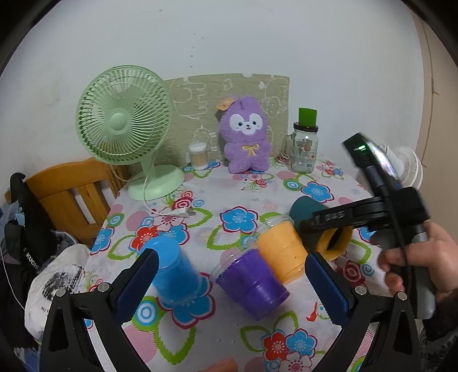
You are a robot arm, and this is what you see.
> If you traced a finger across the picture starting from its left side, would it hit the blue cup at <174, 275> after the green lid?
no
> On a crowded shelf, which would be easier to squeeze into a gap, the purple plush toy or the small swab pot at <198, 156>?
the small swab pot
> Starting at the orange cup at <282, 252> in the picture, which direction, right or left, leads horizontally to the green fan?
left
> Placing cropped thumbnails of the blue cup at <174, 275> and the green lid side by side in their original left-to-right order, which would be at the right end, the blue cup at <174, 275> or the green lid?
the green lid
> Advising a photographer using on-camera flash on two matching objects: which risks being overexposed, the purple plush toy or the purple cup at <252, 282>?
the purple cup
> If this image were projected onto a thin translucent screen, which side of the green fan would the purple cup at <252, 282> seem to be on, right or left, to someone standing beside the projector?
right
